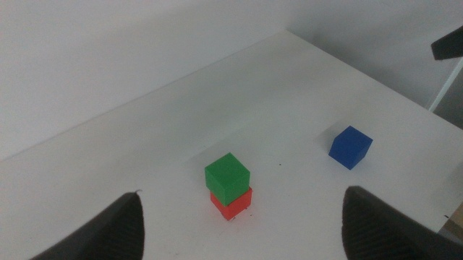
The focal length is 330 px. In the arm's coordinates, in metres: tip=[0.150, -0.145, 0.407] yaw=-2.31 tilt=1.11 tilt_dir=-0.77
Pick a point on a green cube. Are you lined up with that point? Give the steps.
Green cube: at (227, 174)
Spot straight below the gripper: below the image
Error right in the image ≈ 0.006 m
Error up in the image ≈ 0.227 m
Image right, in the arm's axes = (cos(yaw), sin(yaw)) = (cos(-2.31), sin(-2.31)) = (-0.674, -0.739)
Image up, in the arm's axes = (-sin(yaw), cos(yaw)) = (0.739, -0.674)
Move = error right × image right + error up × image up = 0.006 × (-0.674, -0.739) + 0.227 × (0.739, -0.674) = (0.164, -0.157) m
New position = tip + move = (0.150, -0.145) + (0.164, -0.157) = (0.314, -0.302) m
Distance to move = √(0.164² + (-0.157)²) = 0.227 m
Lined up (within 0.02 m)? 0.227 ≥ 0.02, so no
